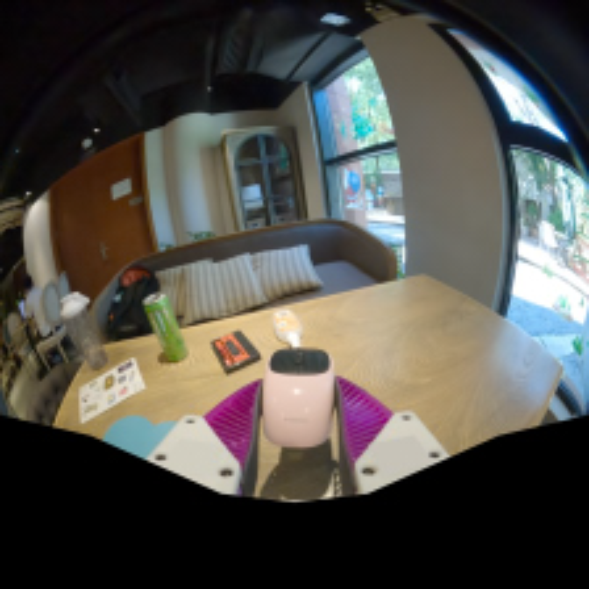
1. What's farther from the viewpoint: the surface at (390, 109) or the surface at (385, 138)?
The surface at (385, 138) is further.
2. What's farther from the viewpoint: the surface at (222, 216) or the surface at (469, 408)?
The surface at (222, 216) is further.
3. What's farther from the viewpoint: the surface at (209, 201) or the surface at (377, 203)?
The surface at (209, 201) is further.
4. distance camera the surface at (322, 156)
I'd estimate 6.8ft.
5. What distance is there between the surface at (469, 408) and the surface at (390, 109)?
About 5.1ft, straight-line.
